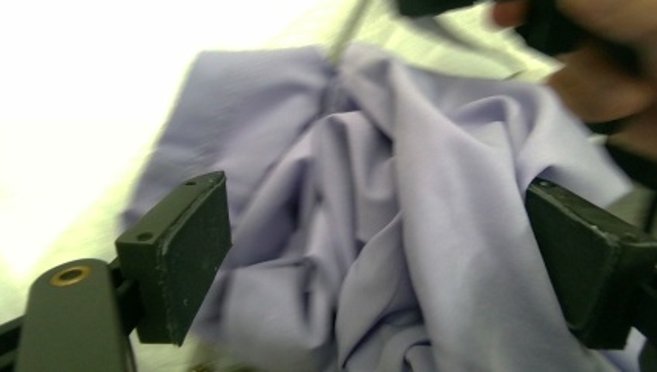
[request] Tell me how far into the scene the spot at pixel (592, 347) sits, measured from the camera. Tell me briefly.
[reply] About 0.071 m.
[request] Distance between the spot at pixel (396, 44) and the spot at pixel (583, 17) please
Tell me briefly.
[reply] 0.187 m
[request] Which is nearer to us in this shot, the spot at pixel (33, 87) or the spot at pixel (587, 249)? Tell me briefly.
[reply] The spot at pixel (587, 249) is in front.
